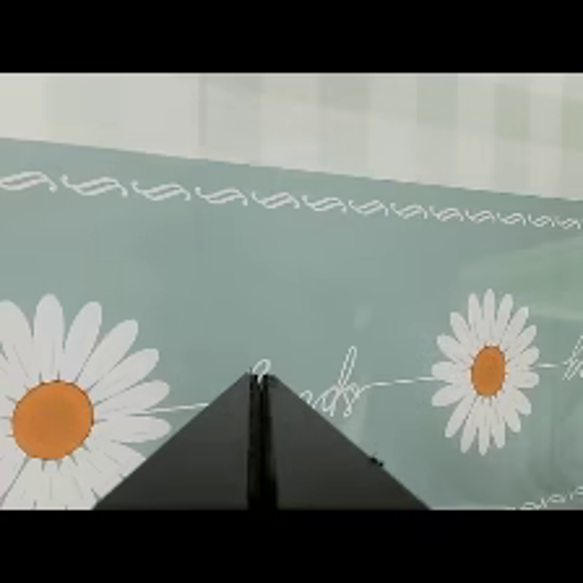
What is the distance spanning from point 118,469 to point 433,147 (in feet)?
0.95

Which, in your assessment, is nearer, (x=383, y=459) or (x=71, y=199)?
(x=71, y=199)

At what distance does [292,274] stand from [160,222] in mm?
87

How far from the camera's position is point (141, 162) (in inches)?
12.56

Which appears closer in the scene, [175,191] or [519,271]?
[175,191]

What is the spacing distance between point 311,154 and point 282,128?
0.02 meters

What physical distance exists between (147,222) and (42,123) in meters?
0.07

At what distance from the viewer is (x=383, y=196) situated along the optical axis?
15.92 inches

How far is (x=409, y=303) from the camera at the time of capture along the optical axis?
0.42 m

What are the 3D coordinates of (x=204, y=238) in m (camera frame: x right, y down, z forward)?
(-0.036, -0.035, 0.340)

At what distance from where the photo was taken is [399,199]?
0.41 meters

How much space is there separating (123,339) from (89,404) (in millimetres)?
36

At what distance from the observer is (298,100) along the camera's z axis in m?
0.37

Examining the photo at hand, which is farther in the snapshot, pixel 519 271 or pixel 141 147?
pixel 519 271

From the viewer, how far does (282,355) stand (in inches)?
14.55

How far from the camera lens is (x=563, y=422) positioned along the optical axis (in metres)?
0.52

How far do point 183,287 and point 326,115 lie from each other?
0.455ft

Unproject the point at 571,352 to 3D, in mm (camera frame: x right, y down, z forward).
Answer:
(249, 42, 519)

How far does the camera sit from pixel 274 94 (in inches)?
14.07

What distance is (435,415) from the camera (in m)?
0.44

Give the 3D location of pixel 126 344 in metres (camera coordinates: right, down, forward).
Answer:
(-0.074, 0.022, 0.319)
